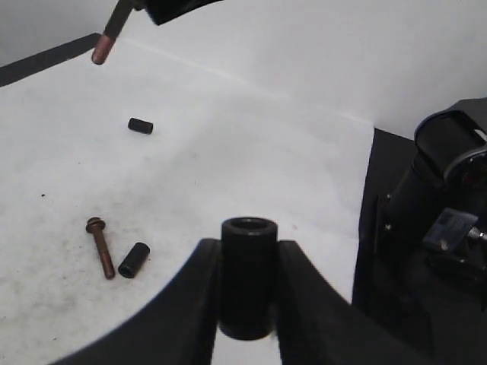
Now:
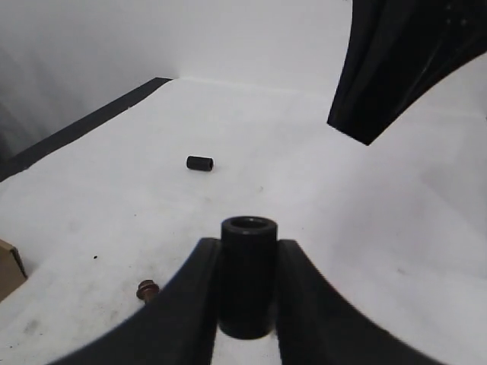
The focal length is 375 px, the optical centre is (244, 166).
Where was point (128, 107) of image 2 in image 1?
[67, 59]
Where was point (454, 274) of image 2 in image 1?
[330, 234]
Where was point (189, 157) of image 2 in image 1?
[131, 119]
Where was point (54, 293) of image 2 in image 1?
[5, 221]
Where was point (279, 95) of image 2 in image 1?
[215, 75]
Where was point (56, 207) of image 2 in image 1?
out of view
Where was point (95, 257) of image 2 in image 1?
[43, 195]
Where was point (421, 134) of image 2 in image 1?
[325, 130]
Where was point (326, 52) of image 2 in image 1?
[262, 47]
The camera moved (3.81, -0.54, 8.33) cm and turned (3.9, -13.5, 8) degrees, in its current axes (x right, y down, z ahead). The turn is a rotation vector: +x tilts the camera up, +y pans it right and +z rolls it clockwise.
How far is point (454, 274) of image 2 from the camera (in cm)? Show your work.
In image 1: (330, 234)
Lens distortion: small
Without the rotation = (330, 234) rotated by (-3.9, 13.5, -8) degrees = (444, 248)
Disparity in y = 248 - 274 = -26 px
Pixels from centre = 248 - 166 = 82 px
Depth = (focal length * move down - pixels from centre * move ahead) / disparity = (375 * (-0.54) - 82 * 8.33) / (-26) = (-202.5 - 683.06) / (-26) = -885.56 / (-26) = 34.1 cm
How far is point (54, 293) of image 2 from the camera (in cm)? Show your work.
In image 1: (5, 221)
Lens distortion: small
Without the rotation = (5, 221) rotated by (-3.9, 13.5, -8) degrees = (123, 264)
Disparity in x = 123 - 54 = 69 px
Pixels from centre = 123 - 244 = -121 px
Depth = (focal length * move right - pixels from centre * move ahead) / disparity = (375 * 3.81 - (-121) * 8.33) / 69 = (1428.75 - (-1007.93)) / 69 = 2436.68 / 69 = 35.3 cm
